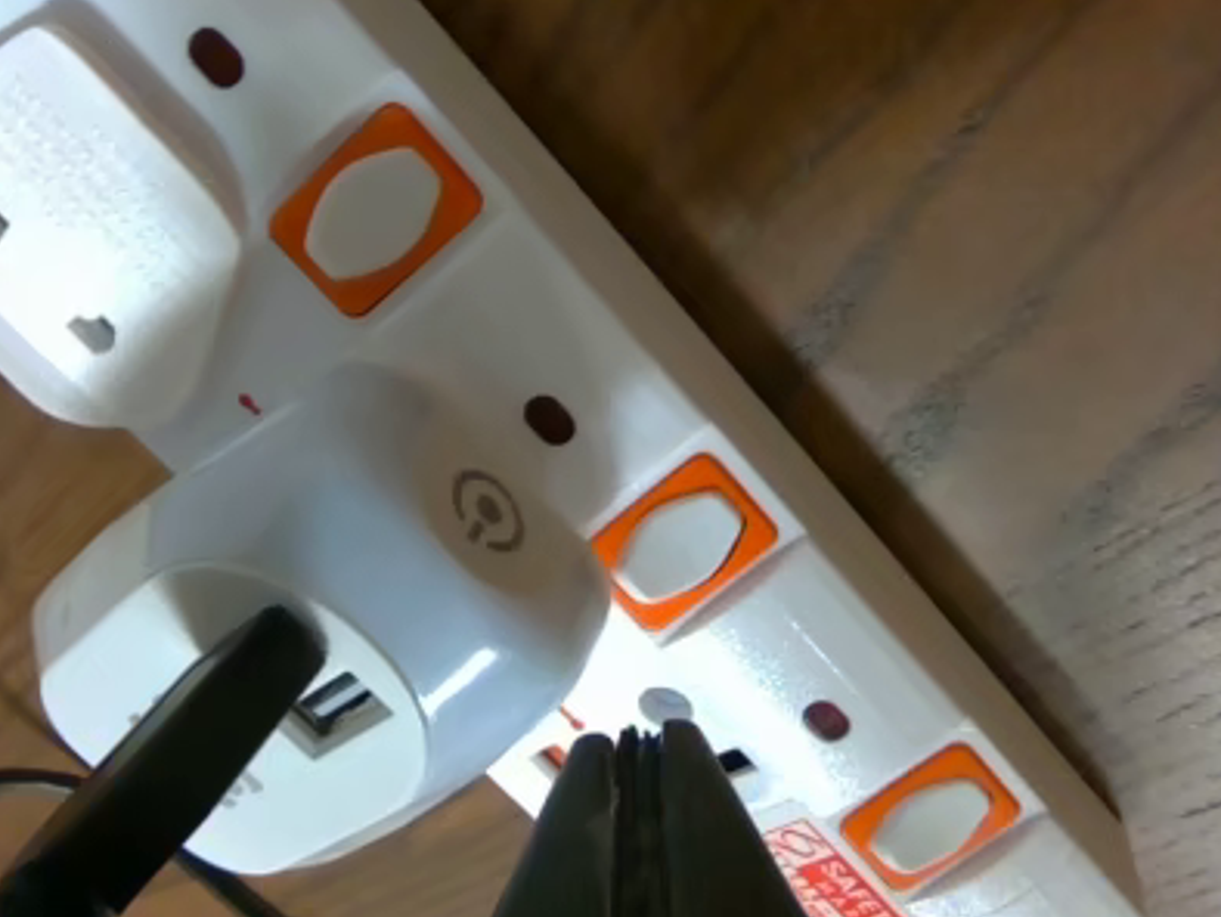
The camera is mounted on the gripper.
### Name the smaller of the two real objects: the orange switch at (385, 199) or the white plug at (63, 224).
The orange switch.

### Which side of the white plug at (63, 224) is the orange switch at (385, 199) on in the image, left or right?
Right.

